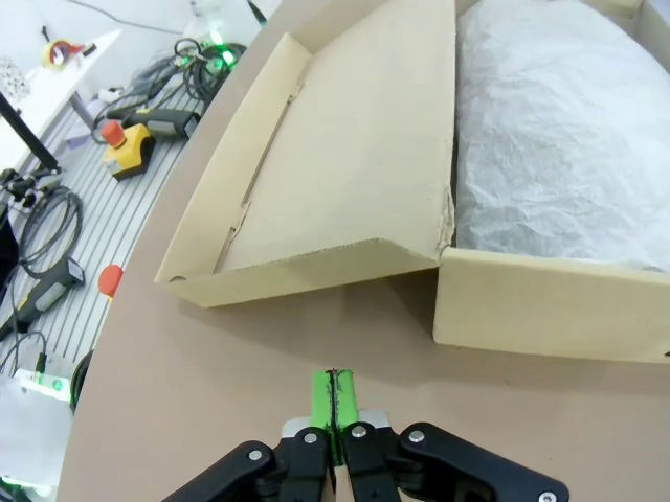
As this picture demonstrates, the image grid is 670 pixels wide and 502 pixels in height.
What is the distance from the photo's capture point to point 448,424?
0.20 metres

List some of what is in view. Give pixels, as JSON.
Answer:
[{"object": "box", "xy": [544, 303]}]

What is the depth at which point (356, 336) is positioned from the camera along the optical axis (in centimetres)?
24.6

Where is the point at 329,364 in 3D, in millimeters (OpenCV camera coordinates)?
(2, 66, 245)

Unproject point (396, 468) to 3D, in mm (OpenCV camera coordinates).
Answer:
(18, 53, 89)

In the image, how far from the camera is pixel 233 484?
82 mm

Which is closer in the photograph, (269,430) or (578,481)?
(578,481)

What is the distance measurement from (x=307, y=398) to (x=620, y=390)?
0.20 meters

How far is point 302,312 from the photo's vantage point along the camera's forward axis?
268 mm

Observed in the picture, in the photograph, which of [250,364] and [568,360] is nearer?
[568,360]

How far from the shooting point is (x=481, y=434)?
0.19 meters

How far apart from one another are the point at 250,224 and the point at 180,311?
3.89 inches

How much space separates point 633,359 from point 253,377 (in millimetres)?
248

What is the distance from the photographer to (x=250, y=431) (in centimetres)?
24.4

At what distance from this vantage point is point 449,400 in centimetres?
20.7

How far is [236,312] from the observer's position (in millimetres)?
289

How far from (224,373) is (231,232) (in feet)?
0.38
